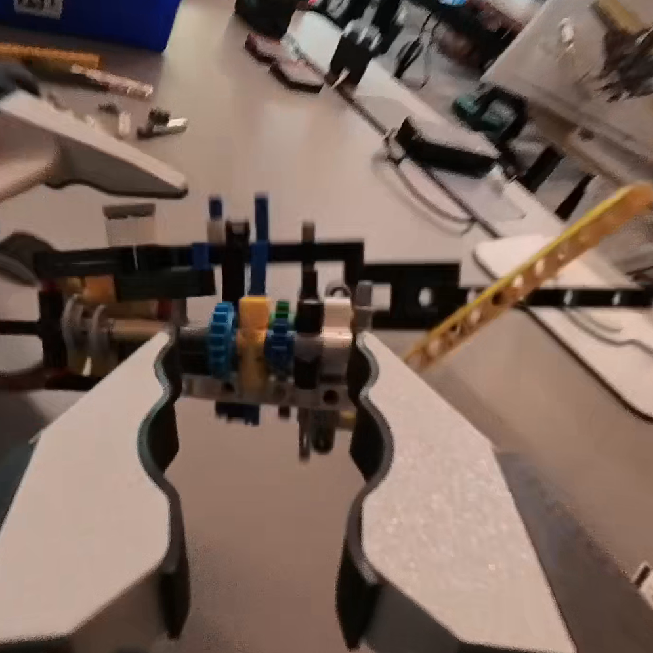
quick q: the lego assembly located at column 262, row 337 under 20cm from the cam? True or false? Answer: True
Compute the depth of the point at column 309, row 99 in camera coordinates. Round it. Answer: Depth: 66cm.
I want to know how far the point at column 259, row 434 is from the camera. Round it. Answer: I'd estimate 28cm.
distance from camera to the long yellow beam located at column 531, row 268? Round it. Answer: The long yellow beam located at column 531, row 268 sits about 17cm away.
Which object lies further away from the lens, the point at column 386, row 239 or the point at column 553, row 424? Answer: It's the point at column 386, row 239.
